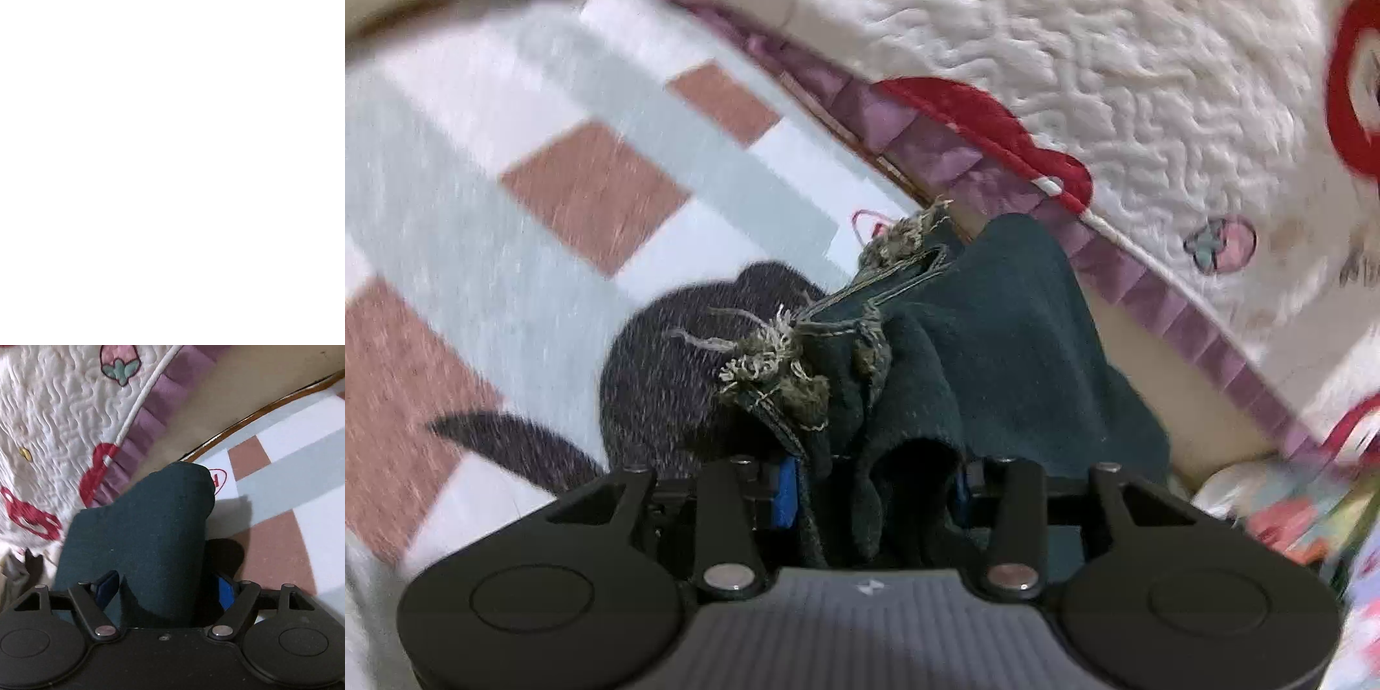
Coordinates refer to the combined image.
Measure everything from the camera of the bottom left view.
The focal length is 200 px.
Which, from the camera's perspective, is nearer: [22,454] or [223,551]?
[223,551]

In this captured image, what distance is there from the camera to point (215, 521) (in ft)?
0.636

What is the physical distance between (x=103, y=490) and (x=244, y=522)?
1.004ft

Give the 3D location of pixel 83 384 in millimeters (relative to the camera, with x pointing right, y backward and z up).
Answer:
(-129, -225, 201)

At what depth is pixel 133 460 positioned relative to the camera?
0.330m

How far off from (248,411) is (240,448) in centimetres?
7.4

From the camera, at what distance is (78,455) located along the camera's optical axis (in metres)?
0.328

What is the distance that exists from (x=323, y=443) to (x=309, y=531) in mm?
97

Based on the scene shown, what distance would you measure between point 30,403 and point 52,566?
1.473 feet

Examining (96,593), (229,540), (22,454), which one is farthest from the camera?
(22,454)

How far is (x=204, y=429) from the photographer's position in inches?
11.03

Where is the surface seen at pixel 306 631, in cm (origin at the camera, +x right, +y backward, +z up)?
(4.7, -4.7, -3.8)

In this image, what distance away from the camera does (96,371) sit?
0.687 ft

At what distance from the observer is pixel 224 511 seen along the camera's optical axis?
192 mm

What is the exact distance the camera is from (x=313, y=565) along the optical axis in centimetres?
10.3

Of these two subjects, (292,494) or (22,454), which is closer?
(292,494)

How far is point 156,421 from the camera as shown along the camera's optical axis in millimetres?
268
